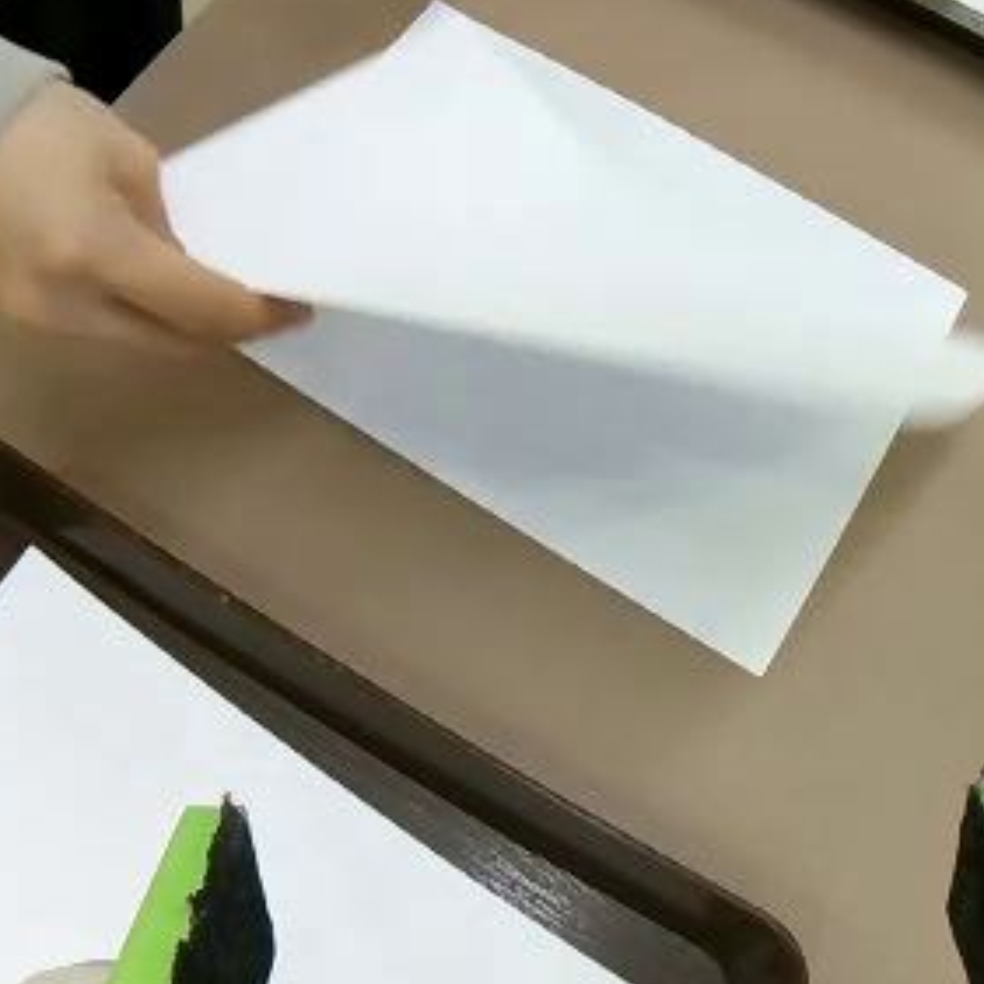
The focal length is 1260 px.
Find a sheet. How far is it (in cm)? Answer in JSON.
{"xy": [614, 334], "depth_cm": 53.1}
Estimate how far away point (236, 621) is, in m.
0.44
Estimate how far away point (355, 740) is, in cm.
44.7
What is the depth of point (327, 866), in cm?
42.9
